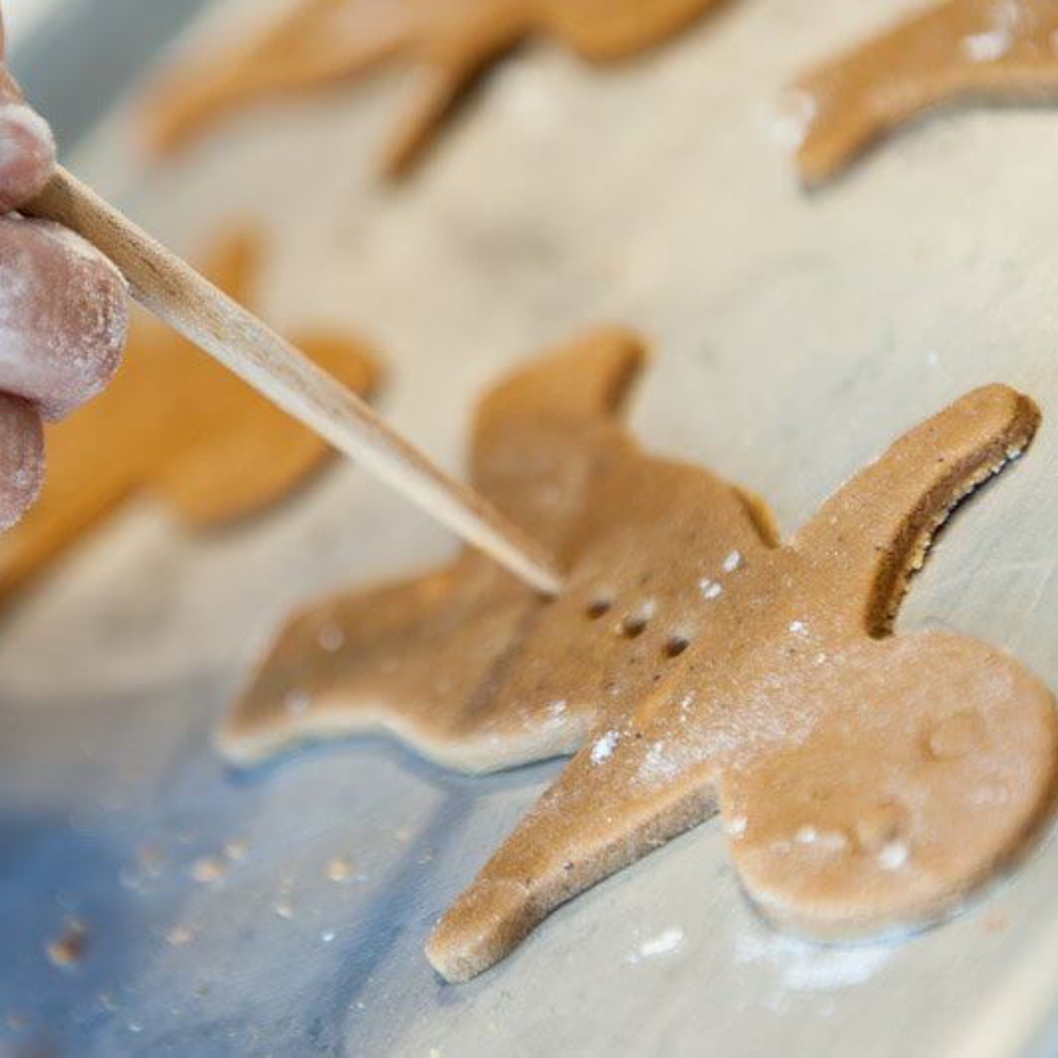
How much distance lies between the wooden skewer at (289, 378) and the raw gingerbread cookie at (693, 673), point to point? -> 5.3 cm.
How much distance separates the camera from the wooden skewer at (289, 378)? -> 28.5 cm.
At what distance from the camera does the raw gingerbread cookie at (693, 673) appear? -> 27.6 cm.
